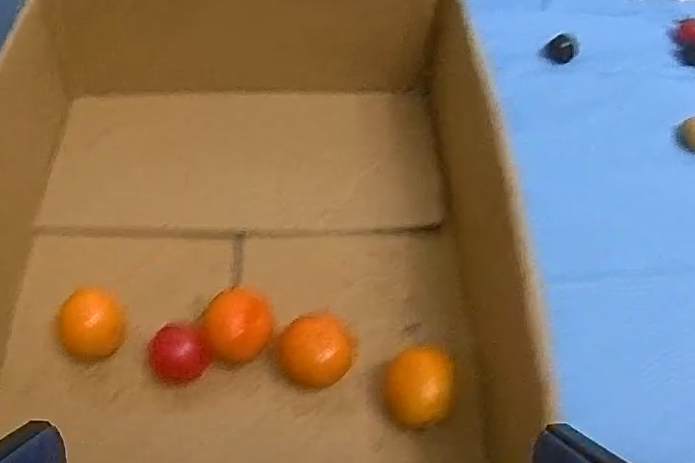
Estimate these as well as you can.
Compare the depth of the cardboard box seen at [164, 139] and the dark fruit seen at [175, 353]. Which is farther?
[a] the dark fruit
[b] the cardboard box
[b] the cardboard box
Let's figure out how wide the dark fruit seen at [175, 353] is.
[a] 0.068 m
[b] 0.031 m
[b] 0.031 m
